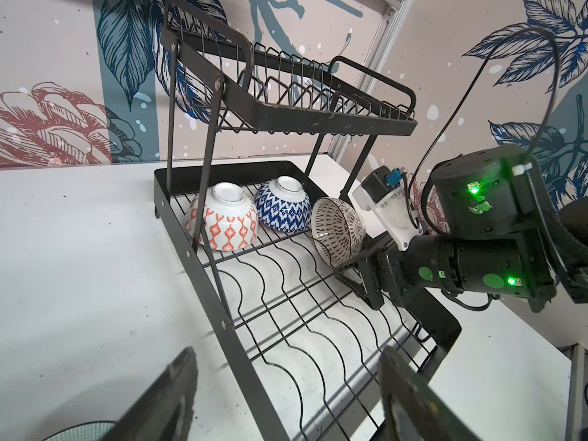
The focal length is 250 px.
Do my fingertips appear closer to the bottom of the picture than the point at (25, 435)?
No.
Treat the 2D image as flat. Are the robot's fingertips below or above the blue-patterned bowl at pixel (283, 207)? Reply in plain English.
The robot's fingertips appear below the blue-patterned bowl at pixel (283, 207) in the 2D image.
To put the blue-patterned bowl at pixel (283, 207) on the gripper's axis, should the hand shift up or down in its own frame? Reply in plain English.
For pointing at the blue-patterned bowl at pixel (283, 207), the required vertical shift in the gripper's frame is down.
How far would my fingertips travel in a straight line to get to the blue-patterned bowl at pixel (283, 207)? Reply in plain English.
Straight-line range from the fingertips to the blue-patterned bowl at pixel (283, 207): 32.4 cm.
